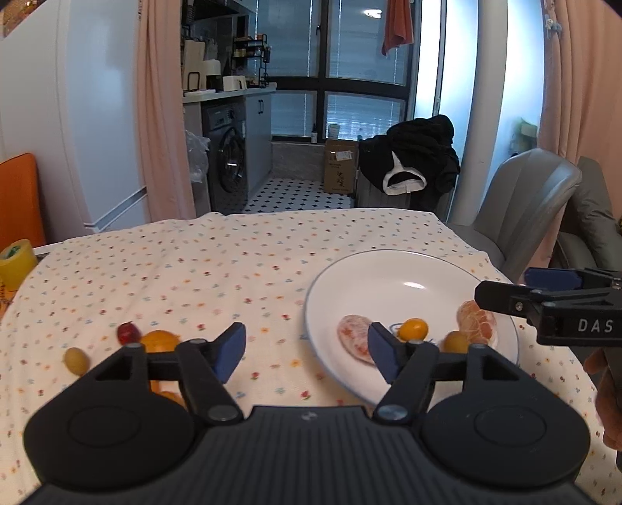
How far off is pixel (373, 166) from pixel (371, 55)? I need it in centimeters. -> 179.0 centimeters.
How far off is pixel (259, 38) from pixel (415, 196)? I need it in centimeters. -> 217.1 centimeters.
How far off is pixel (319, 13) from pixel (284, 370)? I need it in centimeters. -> 290.3 centimeters.
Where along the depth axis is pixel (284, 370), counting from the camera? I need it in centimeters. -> 23.3 centimeters.
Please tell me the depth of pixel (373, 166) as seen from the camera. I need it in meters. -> 1.105 meters.
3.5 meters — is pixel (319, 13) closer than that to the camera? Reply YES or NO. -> YES.
